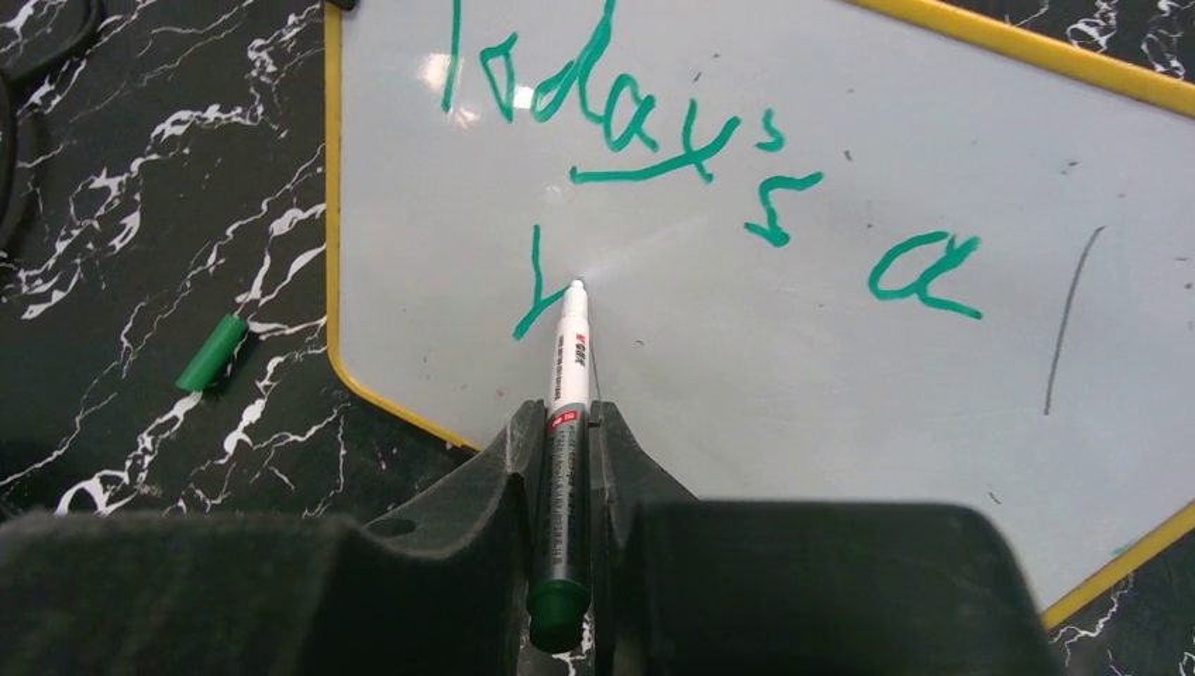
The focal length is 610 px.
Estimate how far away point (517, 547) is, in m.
0.095
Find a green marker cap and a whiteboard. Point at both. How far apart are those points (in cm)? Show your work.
Green marker cap: at (217, 348), depth ≈ 30.1 cm
Whiteboard: at (832, 351), depth ≈ 18.7 cm
Gap in the image plane ≈ 26.1 cm
Depth gap = 30.1 - 18.7 = 11.4 cm
Distance = sqrt(gap in the image plane^2 + depth gap^2) = sqrt(26.1^2 + 11.4^2) = 28.5 cm
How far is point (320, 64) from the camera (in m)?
0.385
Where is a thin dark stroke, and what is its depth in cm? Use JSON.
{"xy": [1101, 231], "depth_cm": 14.6}
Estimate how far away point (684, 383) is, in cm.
21.5
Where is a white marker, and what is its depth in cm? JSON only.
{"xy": [558, 590], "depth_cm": 9.7}
